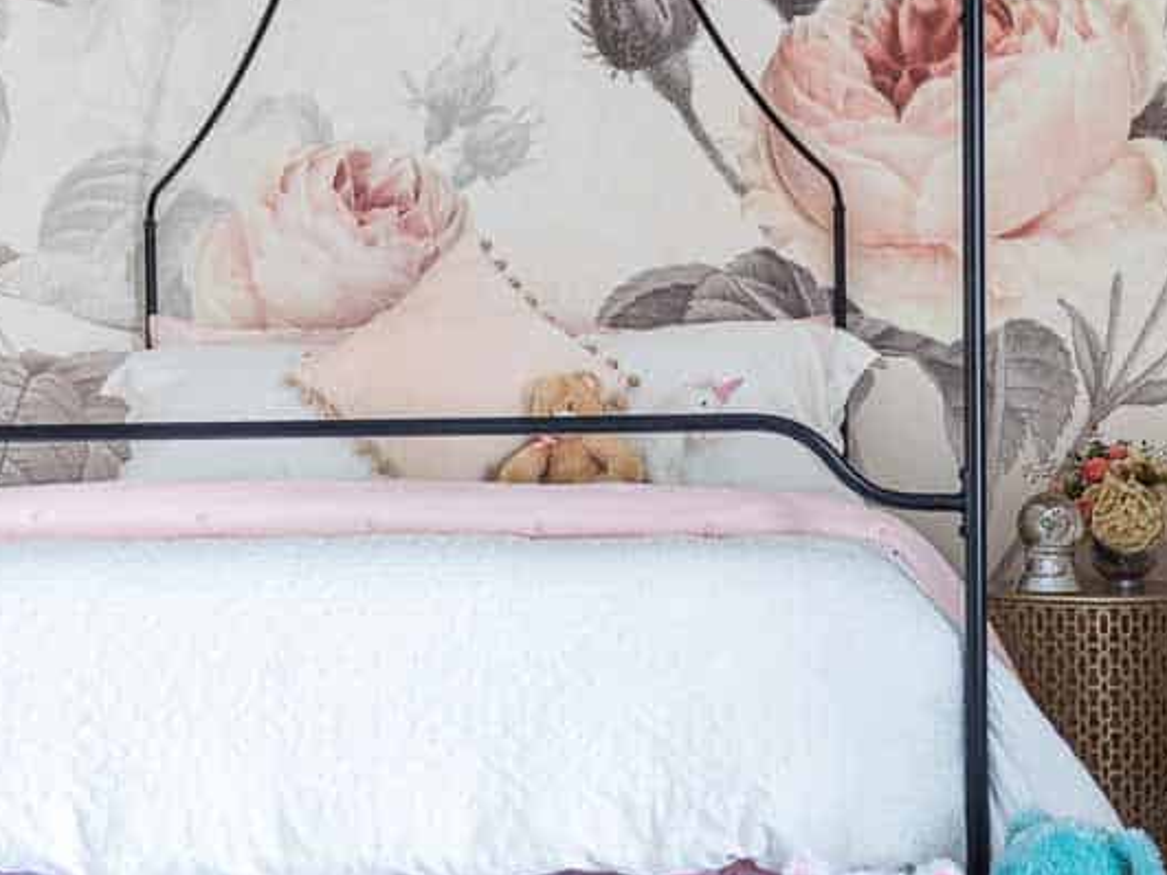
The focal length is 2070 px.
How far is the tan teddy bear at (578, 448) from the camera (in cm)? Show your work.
Opposite edges: (493, 470), (647, 470)
Actual span ≈ 24.5 cm
Span in the image = 647 - 493 = 154 px
Depth = focal length · actual span / span in the image = 2070 · 24.5 / 154 = 329.3 cm
